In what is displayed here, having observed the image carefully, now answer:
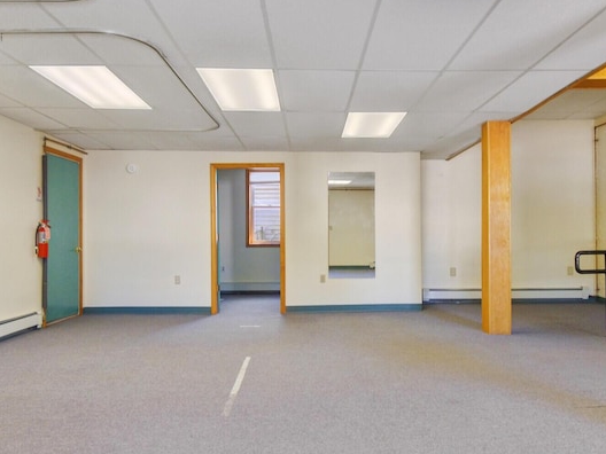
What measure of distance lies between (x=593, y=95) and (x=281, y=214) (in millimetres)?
4607

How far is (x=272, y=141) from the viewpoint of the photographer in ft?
16.0

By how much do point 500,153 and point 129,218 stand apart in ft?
17.1

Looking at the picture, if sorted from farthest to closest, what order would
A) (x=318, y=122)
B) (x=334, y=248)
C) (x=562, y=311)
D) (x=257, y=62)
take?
(x=334, y=248), (x=562, y=311), (x=318, y=122), (x=257, y=62)

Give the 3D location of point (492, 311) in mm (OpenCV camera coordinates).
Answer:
(2199, 974, 4035)

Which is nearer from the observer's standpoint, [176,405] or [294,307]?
[176,405]

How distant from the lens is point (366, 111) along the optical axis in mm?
3729

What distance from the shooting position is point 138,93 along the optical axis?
3.31m

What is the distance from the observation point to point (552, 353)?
10.9 ft

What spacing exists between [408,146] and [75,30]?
4.16 meters

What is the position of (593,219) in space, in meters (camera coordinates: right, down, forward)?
(4.86, -0.13, 5.79)

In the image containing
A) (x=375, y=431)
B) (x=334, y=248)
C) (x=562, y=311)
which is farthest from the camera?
(x=334, y=248)

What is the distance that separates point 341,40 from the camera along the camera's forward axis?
238 centimetres

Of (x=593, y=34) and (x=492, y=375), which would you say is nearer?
(x=593, y=34)

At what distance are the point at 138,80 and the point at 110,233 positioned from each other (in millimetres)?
3101

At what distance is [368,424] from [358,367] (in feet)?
3.05

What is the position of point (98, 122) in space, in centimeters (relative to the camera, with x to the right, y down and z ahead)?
(-239, -123, 414)

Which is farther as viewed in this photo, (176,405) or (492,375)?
(492,375)

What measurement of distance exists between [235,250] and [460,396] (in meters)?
5.40

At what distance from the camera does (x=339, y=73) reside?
286 cm

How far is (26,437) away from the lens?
2.06 metres

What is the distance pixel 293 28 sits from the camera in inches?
88.3

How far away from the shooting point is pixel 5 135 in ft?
13.2
